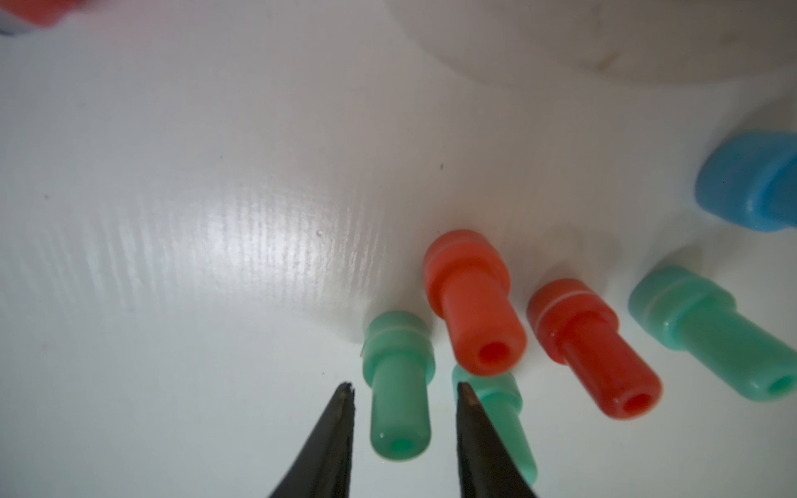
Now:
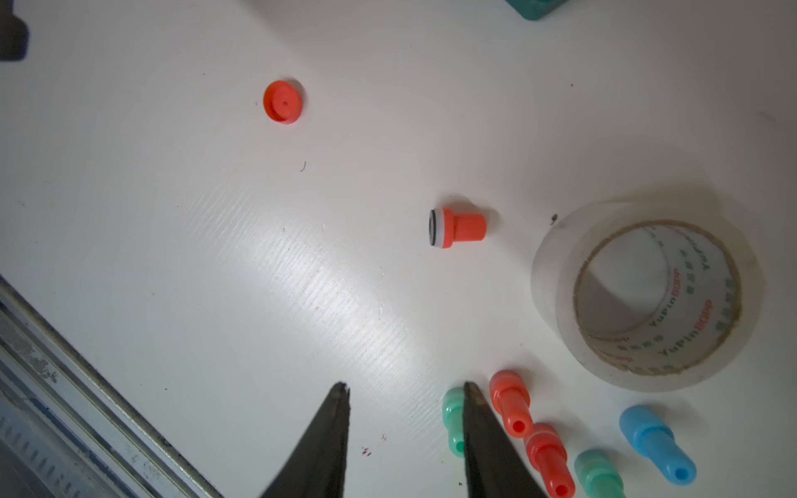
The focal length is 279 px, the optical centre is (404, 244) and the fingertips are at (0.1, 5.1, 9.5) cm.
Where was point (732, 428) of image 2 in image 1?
out of view
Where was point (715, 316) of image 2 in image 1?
out of view
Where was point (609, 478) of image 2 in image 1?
[706, 306]
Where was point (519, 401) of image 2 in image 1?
[486, 289]
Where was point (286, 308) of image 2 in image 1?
out of view
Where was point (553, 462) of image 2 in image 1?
[593, 343]
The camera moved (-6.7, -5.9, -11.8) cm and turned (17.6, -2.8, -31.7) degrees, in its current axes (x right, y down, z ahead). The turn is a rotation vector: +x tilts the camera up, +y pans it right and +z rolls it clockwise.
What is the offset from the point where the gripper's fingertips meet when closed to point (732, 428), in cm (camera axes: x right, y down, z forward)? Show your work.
Match in image 1: out of view, so can't triangulate
Estimated depth ≈ 19.5 cm
Right of the camera ≈ 22.9 cm
Down from the camera ≈ 12.1 cm
From the fingertips = (right, down, depth) - fingertips = (22.9, 12.1, 19.5) - (0.1, 5.1, 9.5) = (22.8, 7.0, 10.0) cm
Would the fingertips close on that exact spot? no
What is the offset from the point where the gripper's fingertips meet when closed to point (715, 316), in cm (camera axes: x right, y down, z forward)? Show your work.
Match in image 1: out of view, so can't triangulate
Estimated depth ≈ 15.5 cm
Right of the camera ≈ 17.3 cm
Down from the camera ≈ 3.8 cm
From the fingertips = (right, down, depth) - fingertips = (17.3, 3.8, 15.5) - (0.1, 5.1, 9.5) = (17.2, -1.3, 6.0) cm
Would the fingertips close on that exact spot? no
